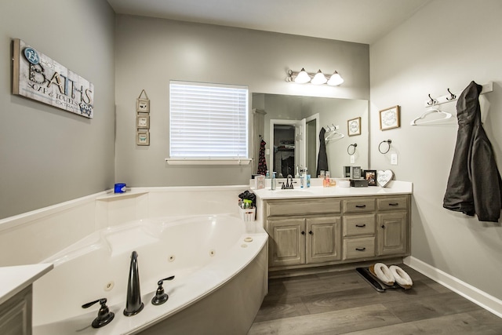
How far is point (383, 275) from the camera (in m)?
1.769
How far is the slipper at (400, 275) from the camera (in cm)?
169.0
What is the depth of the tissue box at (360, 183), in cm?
230.3
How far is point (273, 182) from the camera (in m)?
2.162
